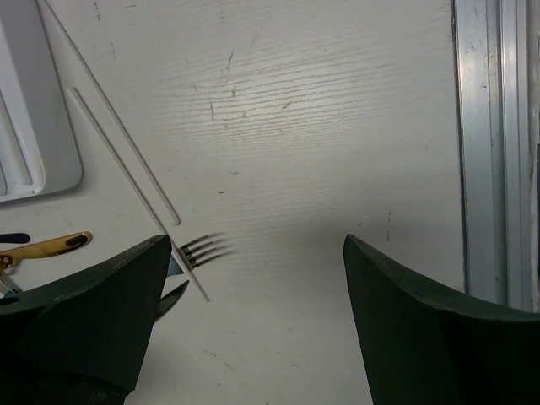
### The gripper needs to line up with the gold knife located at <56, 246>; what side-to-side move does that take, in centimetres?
Left: 21 centimetres.

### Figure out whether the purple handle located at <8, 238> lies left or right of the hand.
Left.

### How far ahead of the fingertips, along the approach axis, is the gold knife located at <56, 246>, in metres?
0.10 metres.

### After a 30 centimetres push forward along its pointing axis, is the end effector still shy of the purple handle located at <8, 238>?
No.

